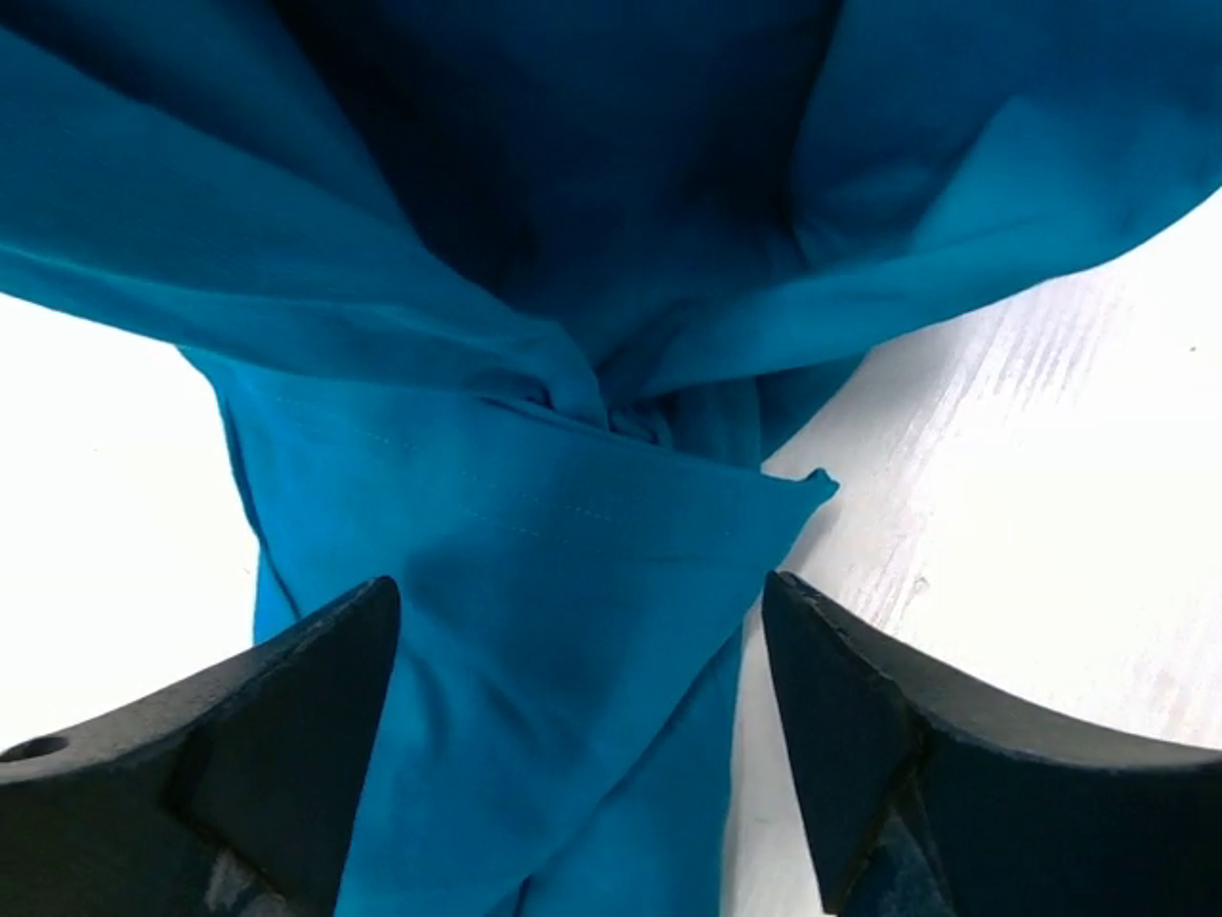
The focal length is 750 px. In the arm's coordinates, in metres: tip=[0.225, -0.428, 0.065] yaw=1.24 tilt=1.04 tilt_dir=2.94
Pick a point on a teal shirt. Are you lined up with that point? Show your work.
Teal shirt: at (518, 554)
Spot straight below the gripper: (587, 588)
Offset right in the image: about -0.013 m
Offset up in the image: about 0.007 m
Image right, in the arm's axes = (cos(yaw), sin(yaw)) = (cos(1.24), sin(1.24)) = (0.325, 0.946)
Image up, in the arm's axes = (-sin(yaw), cos(yaw)) = (-0.946, 0.325)
Move = offset right * image right + offset up * image up = -0.013 * (0.325, 0.946) + 0.007 * (-0.946, 0.325) = (-0.011, -0.010) m
New position = tip + move = (0.225, -0.428) + (-0.011, -0.010) = (0.214, -0.438) m
Length of the move = sqrt((-0.011)^2 + (-0.010)^2) = 0.015 m
Lined up (within 0.02 m)? 0.015 < 0.02, so yes
